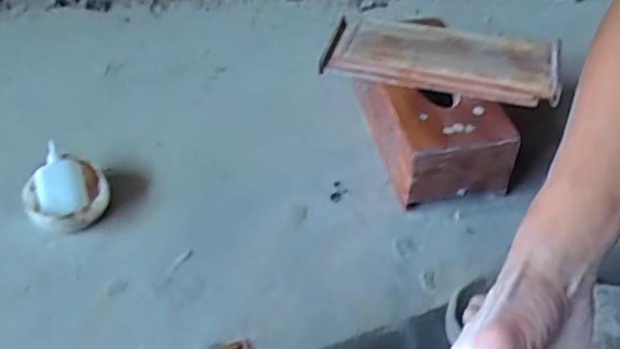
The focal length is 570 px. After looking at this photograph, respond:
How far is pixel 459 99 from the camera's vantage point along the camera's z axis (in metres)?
0.648

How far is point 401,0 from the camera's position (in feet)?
3.202

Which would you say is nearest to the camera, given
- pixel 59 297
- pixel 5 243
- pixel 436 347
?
pixel 436 347

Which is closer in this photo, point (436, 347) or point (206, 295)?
point (436, 347)

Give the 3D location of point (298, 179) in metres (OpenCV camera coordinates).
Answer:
(-0.014, 0.007, 0.691)

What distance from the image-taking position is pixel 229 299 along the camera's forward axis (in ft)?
1.932

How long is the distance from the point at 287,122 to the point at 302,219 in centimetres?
14.8

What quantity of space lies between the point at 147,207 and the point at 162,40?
35.6 centimetres

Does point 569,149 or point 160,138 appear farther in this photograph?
point 160,138

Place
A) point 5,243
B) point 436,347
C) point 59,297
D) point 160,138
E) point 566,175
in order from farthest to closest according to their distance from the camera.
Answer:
point 160,138, point 5,243, point 59,297, point 436,347, point 566,175

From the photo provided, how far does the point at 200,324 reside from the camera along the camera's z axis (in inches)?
22.32

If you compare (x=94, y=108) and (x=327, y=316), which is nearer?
(x=327, y=316)

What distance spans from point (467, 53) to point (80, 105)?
1.745 feet

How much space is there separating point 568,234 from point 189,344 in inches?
14.56

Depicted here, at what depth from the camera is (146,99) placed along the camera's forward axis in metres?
0.834

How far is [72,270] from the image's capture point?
616 millimetres

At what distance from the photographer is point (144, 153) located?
75.7cm

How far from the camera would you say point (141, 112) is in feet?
2.684

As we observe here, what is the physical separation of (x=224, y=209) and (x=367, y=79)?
231 mm

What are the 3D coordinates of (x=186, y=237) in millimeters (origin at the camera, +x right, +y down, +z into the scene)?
(-140, 71, 648)

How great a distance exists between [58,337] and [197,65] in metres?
0.473

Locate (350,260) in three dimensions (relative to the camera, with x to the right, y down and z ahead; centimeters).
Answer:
(4.3, 9.2, 61.2)

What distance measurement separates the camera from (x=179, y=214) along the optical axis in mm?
676
